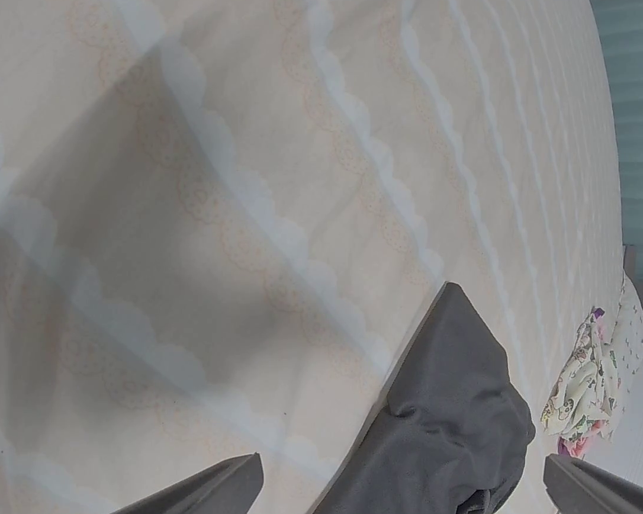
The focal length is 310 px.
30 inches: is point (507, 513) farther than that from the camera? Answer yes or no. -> No
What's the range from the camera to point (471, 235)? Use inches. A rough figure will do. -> 9 inches
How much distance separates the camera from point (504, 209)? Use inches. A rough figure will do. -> 10 inches
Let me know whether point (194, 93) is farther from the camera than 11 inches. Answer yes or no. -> No
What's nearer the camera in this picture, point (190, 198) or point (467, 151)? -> Point (190, 198)
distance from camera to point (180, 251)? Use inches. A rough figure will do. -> 5 inches
